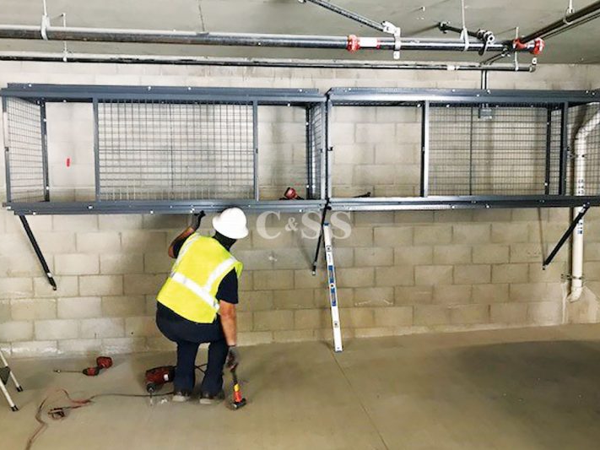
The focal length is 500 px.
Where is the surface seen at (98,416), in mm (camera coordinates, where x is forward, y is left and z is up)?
(3041, 1220, -1159)

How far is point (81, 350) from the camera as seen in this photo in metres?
4.07

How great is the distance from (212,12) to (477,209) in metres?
2.79

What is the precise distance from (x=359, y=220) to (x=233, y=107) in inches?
55.3

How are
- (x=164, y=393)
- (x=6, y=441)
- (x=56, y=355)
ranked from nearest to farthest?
1. (x=6, y=441)
2. (x=164, y=393)
3. (x=56, y=355)

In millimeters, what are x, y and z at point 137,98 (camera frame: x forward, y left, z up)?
(3376, 1095, 851)

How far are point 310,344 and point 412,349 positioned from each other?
842 mm

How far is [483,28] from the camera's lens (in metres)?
3.36

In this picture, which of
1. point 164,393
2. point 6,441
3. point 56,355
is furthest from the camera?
point 56,355

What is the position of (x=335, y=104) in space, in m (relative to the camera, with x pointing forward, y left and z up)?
(4.08, -0.29, 0.98)

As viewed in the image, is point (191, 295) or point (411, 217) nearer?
point (191, 295)

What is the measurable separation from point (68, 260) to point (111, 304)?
1.59ft

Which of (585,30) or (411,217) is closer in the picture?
(585,30)

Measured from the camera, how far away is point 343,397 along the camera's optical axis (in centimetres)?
324

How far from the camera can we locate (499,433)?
277 centimetres

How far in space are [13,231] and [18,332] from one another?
0.81m

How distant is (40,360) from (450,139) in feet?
12.5

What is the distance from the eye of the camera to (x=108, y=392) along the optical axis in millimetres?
3391

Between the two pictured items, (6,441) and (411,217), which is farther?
(411,217)

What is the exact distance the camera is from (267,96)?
347cm

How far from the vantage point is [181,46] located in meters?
3.64

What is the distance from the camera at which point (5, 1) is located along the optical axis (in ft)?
9.18

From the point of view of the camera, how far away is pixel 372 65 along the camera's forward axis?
3.87 m
